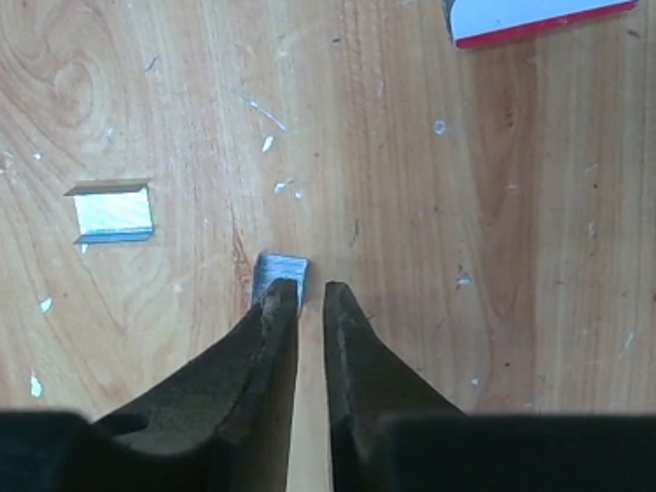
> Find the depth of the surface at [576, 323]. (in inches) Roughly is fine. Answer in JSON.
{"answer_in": 7}
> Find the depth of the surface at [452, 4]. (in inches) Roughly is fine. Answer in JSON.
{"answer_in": 6}
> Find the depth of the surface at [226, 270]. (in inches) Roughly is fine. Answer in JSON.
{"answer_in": 7}
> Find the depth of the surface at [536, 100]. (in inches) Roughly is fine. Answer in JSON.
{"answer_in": 6}
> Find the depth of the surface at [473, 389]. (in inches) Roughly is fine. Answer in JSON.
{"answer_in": 7}
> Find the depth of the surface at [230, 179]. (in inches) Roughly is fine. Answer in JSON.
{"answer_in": 6}
